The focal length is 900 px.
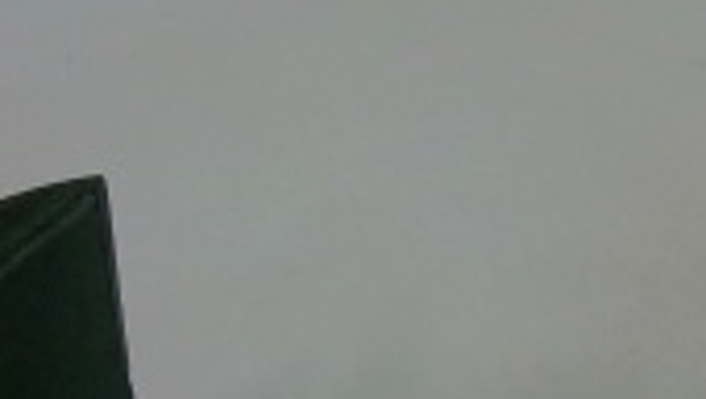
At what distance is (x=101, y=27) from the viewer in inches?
11.90

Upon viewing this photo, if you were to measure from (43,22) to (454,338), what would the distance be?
179mm

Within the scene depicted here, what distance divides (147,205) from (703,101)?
0.165 metres

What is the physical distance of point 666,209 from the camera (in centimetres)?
23.6

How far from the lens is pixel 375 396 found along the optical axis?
20.1 cm

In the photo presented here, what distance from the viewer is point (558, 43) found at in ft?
0.951

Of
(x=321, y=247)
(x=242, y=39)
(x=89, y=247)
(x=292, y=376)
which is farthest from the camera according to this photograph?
(x=242, y=39)

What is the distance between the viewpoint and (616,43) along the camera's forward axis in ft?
0.947

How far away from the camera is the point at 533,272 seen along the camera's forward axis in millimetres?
224

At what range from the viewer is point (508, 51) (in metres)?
0.287

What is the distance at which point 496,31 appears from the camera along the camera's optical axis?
29.6 cm

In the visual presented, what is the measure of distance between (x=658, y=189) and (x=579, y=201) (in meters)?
0.023

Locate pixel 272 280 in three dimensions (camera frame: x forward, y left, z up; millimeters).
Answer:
(226, 19, -20)

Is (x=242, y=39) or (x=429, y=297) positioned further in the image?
(x=242, y=39)

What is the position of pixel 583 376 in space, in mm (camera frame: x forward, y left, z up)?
(202, -53, -40)

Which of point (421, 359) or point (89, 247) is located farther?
point (421, 359)

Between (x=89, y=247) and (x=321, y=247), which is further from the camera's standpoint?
(x=321, y=247)

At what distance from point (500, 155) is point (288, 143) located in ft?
0.197

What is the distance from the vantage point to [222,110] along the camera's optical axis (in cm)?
27.2

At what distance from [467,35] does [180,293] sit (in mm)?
129

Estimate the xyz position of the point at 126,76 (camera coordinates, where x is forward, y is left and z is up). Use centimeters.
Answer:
(28.4, 6.7, 3.7)

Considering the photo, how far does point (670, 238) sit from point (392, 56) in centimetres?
10.7

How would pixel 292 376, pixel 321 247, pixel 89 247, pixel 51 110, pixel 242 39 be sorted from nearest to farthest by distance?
pixel 89 247, pixel 292 376, pixel 321 247, pixel 51 110, pixel 242 39
